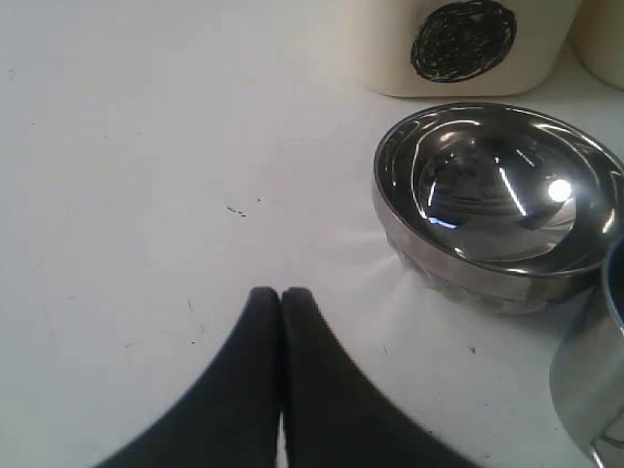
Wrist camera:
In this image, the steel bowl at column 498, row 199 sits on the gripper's right.
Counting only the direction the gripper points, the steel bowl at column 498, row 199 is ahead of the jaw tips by 14.2 cm.
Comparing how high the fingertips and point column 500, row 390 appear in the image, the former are higher.
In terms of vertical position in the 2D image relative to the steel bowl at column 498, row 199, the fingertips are further down.
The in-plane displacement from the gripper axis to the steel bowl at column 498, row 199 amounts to 10.8 cm to the right and 2.8 cm down.
